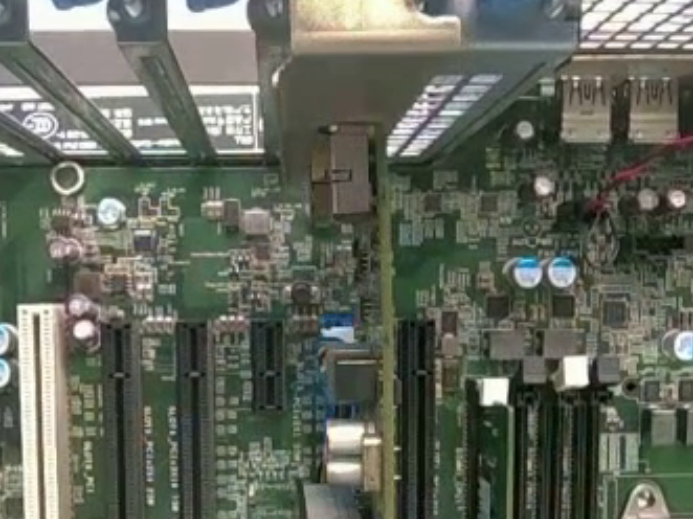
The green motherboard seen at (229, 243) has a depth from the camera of 9.1 in.
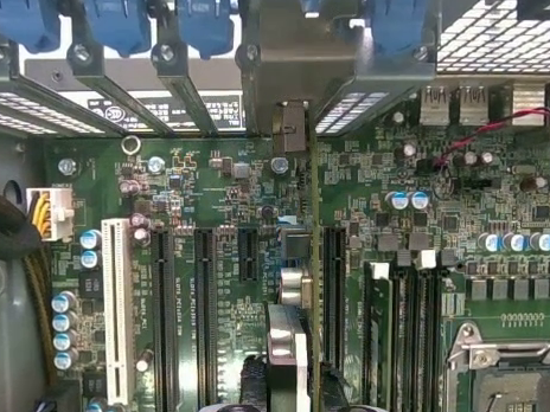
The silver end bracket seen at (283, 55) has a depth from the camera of 4.5 in.
